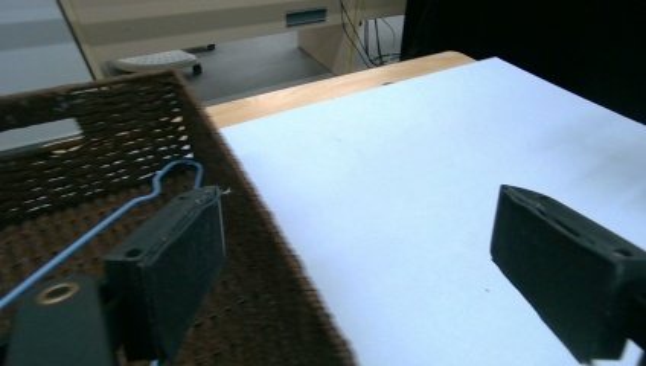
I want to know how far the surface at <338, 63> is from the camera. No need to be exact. 186 cm
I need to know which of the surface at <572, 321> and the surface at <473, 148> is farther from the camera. the surface at <473, 148>
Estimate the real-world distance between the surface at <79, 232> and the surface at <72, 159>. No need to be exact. 7 cm
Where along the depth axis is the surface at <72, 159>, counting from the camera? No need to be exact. 31 cm
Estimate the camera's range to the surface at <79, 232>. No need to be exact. 31 cm
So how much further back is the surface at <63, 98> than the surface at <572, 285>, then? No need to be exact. 21 cm
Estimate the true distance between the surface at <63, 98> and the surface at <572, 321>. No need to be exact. 36 cm
